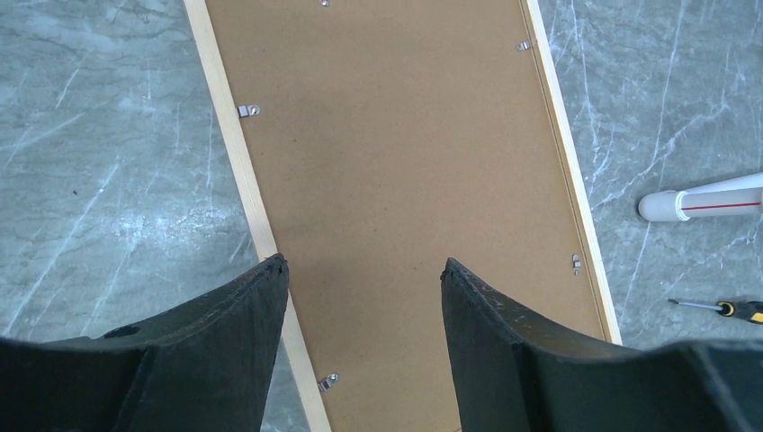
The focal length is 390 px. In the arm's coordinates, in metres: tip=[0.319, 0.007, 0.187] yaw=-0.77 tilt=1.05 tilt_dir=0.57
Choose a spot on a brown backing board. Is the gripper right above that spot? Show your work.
Brown backing board: at (408, 157)
Where the gripper would land: (290, 263)
Error right in the image ≈ 0.098 m
Error up in the image ≈ 0.094 m
Image right, in the arm's axes = (cos(yaw), sin(yaw)) = (cos(-0.77), sin(-0.77)) = (0.718, -0.696)
Image up, in the arm's axes = (-sin(yaw), cos(yaw)) = (0.696, 0.718)
Move = error right × image right + error up × image up = 0.098 × (0.718, -0.696) + 0.094 × (0.696, 0.718) = (0.136, -0.001) m
New position = tip + move = (0.319, 0.007) + (0.136, -0.001) = (0.455, 0.006) m
Length of the move = √(0.136² + (-0.001)²) = 0.136 m
Lined up (within 0.02 m)? 0.136 ≥ 0.02, so no
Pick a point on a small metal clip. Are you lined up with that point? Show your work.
Small metal clip: at (332, 378)
Where the gripper would land: (290, 263)
Error right in the image ≈ 0.037 m
Error up in the image ≈ -0.093 m
Image right, in the arm's axes = (cos(yaw), sin(yaw)) = (cos(-0.77), sin(-0.77)) = (0.718, -0.696)
Image up, in the arm's axes = (-sin(yaw), cos(yaw)) = (0.696, 0.718)
Move = error right × image right + error up × image up = 0.037 × (0.718, -0.696) + (-0.093) × (0.696, 0.718) = (-0.038, -0.093) m
New position = tip + move = (0.319, 0.007) + (-0.038, -0.093) = (0.281, -0.086) m
Length of the move = √((-0.038)² + (-0.093)²) = 0.100 m
Lined up (within 0.02 m)? 0.100 ≥ 0.02, so no
